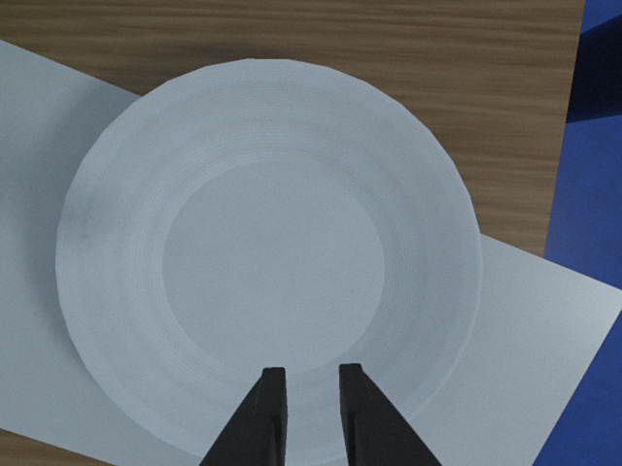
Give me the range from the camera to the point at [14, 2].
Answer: 0.195 m.
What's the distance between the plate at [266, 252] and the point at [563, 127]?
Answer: 0.185 m.
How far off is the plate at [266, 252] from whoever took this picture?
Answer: 0.216 m.
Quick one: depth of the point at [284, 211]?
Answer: 0.212 m.
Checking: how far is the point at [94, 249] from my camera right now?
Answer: 0.201 m.
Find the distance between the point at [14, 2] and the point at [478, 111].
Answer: 0.258 m.
